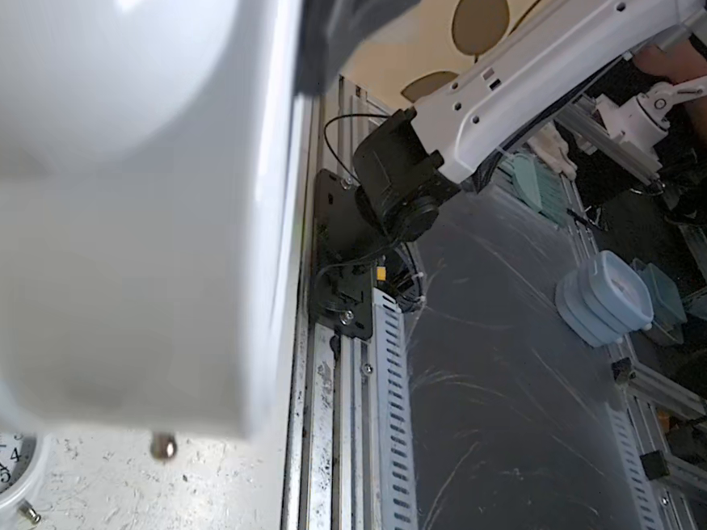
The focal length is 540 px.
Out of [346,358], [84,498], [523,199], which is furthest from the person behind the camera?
[523,199]

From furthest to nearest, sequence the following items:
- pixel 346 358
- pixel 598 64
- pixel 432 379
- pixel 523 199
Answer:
pixel 523 199 → pixel 432 379 → pixel 346 358 → pixel 598 64

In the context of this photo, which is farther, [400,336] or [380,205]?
[400,336]

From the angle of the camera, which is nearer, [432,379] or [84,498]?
[84,498]

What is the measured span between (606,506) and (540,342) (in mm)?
186

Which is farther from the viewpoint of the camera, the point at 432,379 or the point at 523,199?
the point at 523,199

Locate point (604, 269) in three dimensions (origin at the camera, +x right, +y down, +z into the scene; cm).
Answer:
(31.1, 0.9, 77.5)

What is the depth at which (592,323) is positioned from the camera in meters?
0.788

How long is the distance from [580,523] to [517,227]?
1.324 ft

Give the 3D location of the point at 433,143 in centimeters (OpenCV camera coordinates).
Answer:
(5.9, -9.0, 46.4)

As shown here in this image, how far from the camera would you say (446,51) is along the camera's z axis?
77.8 cm

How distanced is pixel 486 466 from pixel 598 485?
0.177m

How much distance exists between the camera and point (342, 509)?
0.419 meters

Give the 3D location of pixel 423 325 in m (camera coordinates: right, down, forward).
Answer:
(0.068, 0.062, 0.604)

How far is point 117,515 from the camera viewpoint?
0.311 meters

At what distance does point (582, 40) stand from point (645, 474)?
1.712 feet

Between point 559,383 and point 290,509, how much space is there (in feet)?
1.419

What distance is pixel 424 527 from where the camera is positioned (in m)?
0.460

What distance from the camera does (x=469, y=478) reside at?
52.6 centimetres

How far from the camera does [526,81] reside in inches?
17.31

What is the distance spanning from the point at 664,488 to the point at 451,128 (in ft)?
1.766

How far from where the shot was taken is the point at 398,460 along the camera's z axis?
1.575ft

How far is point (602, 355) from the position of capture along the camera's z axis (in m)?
0.816
